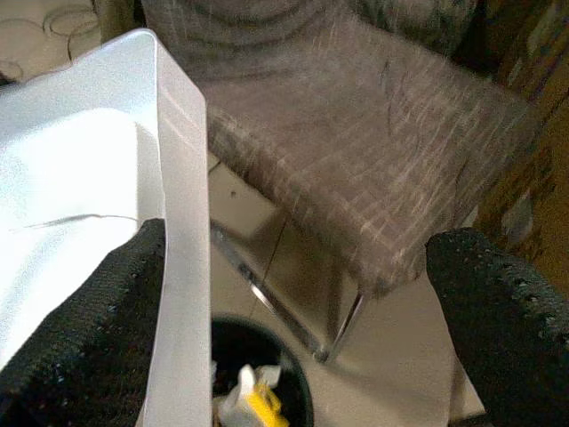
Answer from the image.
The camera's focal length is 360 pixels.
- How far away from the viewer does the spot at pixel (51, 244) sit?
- 14.7 cm
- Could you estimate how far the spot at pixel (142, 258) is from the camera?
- 7.9 cm
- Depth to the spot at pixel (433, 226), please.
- 42.0 cm
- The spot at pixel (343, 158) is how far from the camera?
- 45.8 cm
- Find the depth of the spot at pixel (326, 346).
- 72.5 cm
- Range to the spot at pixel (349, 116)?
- 50.9 cm
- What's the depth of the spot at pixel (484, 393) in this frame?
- 7.4 cm
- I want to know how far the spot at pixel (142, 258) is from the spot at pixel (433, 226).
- 39.8 cm
